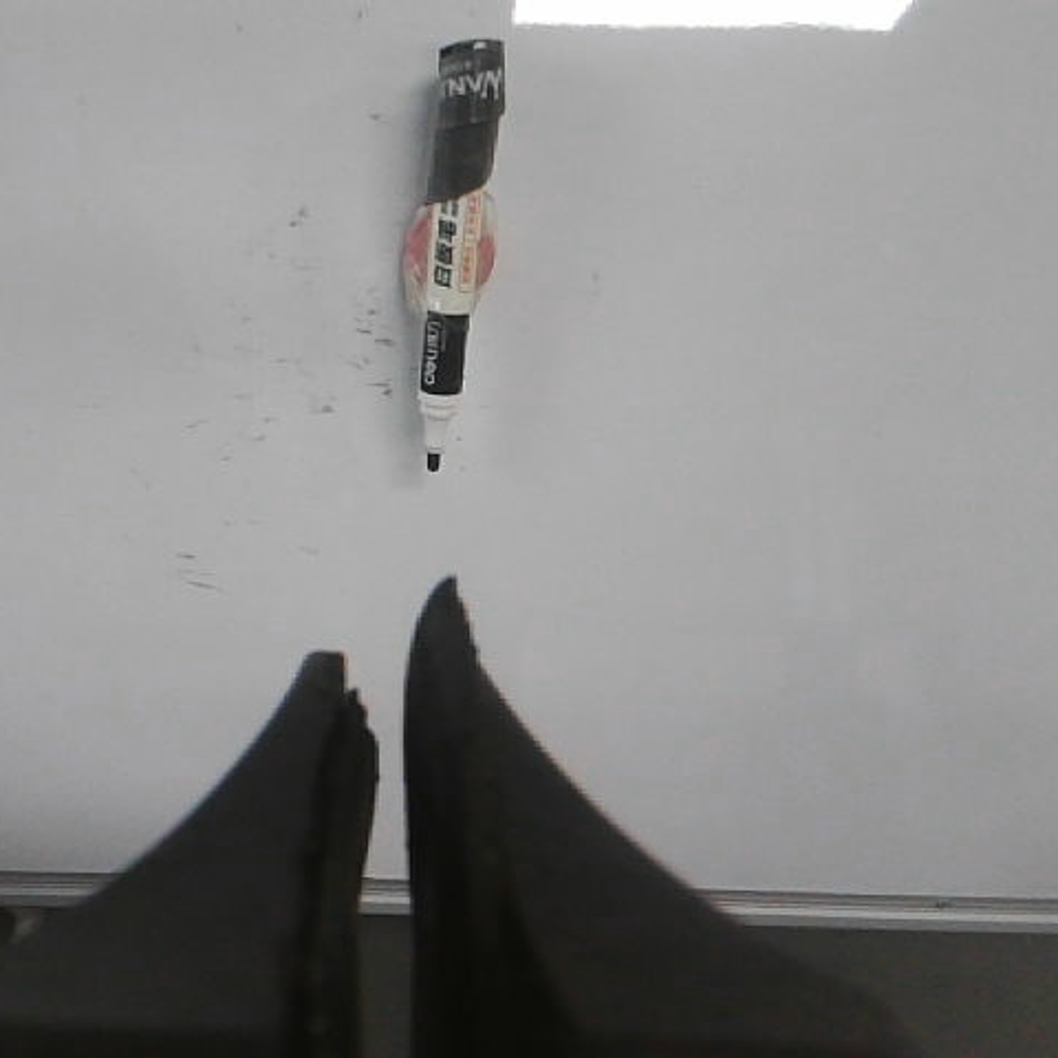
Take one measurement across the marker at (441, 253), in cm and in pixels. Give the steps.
Real span ≈ 2.8 cm
Edge pixels: (404, 251), (492, 257)
Apparent span = √((492 − 404)² + (257 − 251)²) = 88 px
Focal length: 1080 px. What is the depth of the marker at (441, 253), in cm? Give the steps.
Distance = focal length × real span / apparent span = 1080 × 2.8 / 88 = 34.4 cm
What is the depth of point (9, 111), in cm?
34.8
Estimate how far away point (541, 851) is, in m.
0.08
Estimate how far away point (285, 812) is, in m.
0.08
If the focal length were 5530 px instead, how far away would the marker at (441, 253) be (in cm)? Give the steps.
Distance = focal length × real span / apparent span = 5530 × 2.8 / 88 = 176.0 cm
